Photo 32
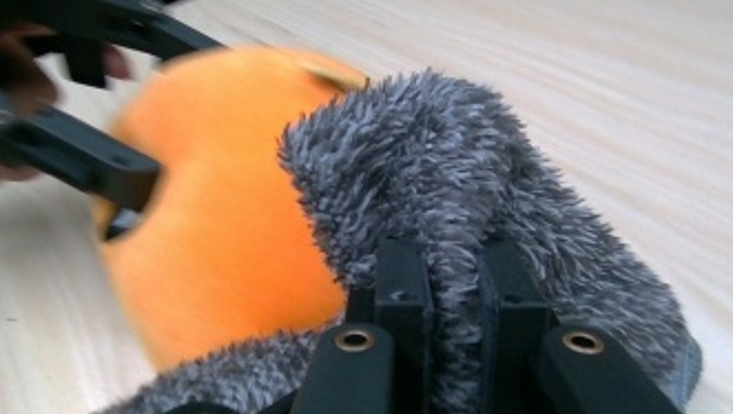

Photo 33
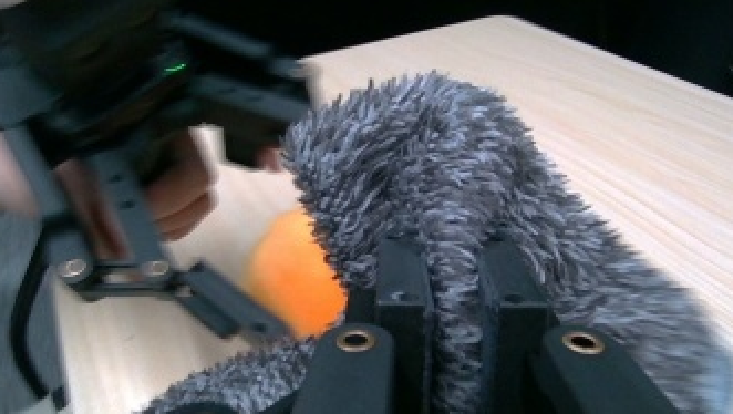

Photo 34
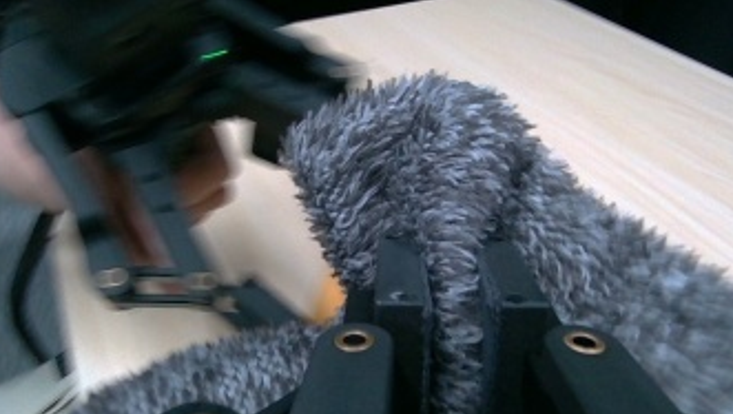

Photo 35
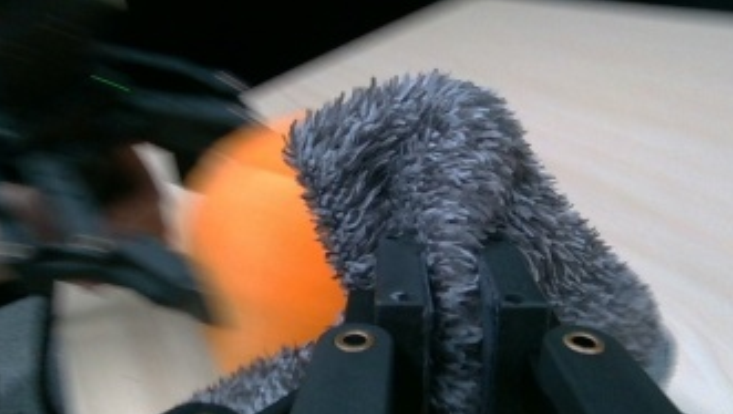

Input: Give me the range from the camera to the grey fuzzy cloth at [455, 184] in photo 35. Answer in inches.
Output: 3.8 inches
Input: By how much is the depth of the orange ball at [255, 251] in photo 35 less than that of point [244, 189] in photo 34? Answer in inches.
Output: 7.8 inches
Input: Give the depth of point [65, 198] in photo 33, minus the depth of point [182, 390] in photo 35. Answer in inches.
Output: -3.6 inches
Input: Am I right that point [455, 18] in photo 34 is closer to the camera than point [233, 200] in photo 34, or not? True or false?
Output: false
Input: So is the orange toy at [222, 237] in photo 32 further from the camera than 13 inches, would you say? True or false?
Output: false
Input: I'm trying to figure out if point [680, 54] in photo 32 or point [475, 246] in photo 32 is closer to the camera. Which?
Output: point [475, 246] in photo 32
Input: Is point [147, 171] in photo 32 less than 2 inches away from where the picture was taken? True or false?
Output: false
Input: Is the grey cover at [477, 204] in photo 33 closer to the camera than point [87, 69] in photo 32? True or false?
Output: true
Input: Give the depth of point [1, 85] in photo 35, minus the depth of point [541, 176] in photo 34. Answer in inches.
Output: 2.3 inches
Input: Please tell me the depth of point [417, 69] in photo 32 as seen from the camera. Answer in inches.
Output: 13.6 inches
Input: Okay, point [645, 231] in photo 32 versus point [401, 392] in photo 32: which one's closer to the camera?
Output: point [401, 392] in photo 32
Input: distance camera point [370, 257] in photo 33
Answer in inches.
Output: 3.9 inches
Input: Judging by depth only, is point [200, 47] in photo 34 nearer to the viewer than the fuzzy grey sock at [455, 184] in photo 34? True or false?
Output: false
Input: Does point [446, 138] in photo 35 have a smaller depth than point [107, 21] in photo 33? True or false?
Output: true
